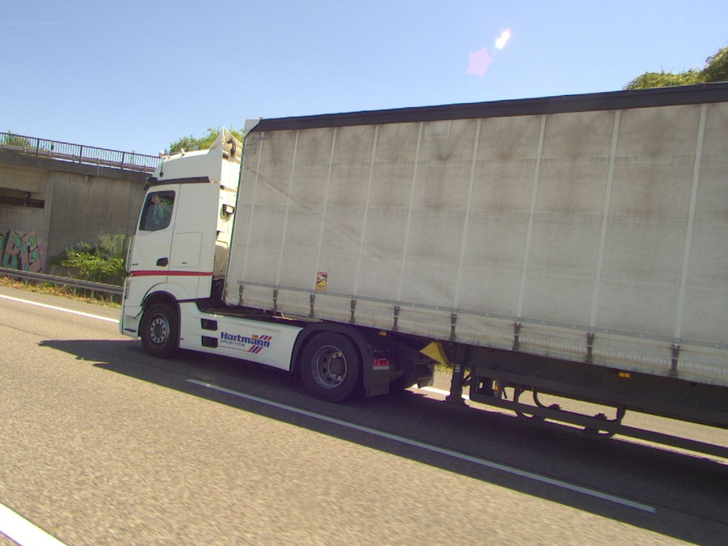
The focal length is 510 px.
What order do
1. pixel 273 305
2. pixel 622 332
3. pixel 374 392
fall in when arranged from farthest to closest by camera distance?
pixel 273 305 > pixel 374 392 > pixel 622 332

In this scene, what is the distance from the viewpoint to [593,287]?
5722 millimetres

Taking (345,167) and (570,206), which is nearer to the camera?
(570,206)

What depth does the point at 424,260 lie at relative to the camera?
6714 mm

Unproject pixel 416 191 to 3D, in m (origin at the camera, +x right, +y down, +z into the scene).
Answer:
(0.69, -1.03, 6.86)

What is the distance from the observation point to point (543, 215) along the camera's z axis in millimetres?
6082

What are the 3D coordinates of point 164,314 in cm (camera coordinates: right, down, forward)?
(-358, 71, 906)

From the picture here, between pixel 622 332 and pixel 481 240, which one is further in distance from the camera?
pixel 481 240

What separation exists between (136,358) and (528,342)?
6586 mm

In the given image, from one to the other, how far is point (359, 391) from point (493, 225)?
275 centimetres

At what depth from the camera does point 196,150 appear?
9.23 meters

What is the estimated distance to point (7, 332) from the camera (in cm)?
972

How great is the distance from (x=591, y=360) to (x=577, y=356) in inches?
5.7

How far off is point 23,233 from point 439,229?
31.2m

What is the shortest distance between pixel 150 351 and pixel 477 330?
672 cm

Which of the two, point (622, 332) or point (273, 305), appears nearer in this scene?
point (622, 332)

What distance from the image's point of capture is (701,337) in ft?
17.0

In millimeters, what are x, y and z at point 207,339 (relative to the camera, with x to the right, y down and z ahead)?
(-2604, 1065, 8412)

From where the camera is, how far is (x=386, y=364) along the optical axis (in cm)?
715

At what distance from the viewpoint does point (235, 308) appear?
862 centimetres

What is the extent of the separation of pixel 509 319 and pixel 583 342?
83cm

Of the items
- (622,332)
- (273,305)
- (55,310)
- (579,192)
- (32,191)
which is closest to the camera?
(622,332)

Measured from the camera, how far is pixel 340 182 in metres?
7.48
